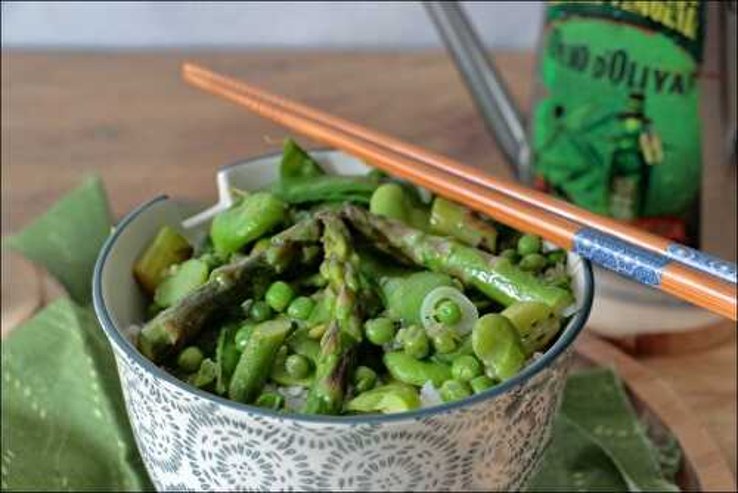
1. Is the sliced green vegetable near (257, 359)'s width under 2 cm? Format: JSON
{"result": true}
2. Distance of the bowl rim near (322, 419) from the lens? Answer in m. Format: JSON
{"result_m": 0.411}
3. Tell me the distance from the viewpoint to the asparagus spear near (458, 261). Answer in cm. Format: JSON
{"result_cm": 45.8}
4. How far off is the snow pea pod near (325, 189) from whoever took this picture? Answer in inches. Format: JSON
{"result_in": 19.6}
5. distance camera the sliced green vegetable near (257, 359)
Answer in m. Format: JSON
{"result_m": 0.434}
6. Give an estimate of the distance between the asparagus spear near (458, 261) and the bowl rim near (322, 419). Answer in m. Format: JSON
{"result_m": 0.072}
